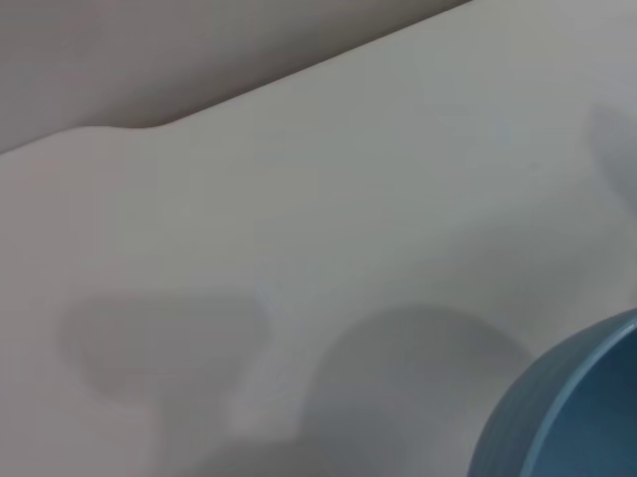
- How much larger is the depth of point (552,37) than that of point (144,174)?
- 10.9 cm
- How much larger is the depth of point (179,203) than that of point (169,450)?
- 6.6 cm
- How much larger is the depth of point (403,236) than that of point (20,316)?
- 5.4 cm
